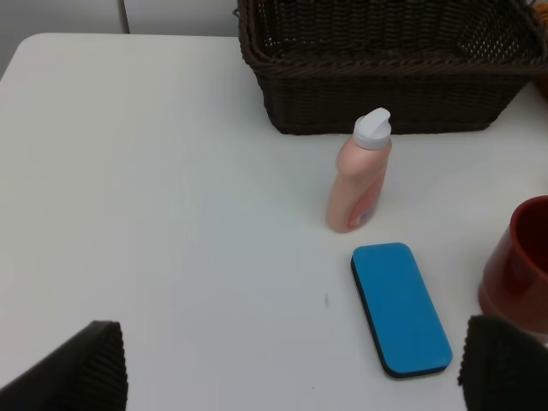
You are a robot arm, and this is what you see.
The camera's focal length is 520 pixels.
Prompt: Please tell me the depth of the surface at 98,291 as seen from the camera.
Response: The camera is 420 mm from the surface at 98,291.

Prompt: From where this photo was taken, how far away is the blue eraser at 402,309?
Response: Depth: 410 mm.

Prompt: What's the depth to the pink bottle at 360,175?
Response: About 412 mm.

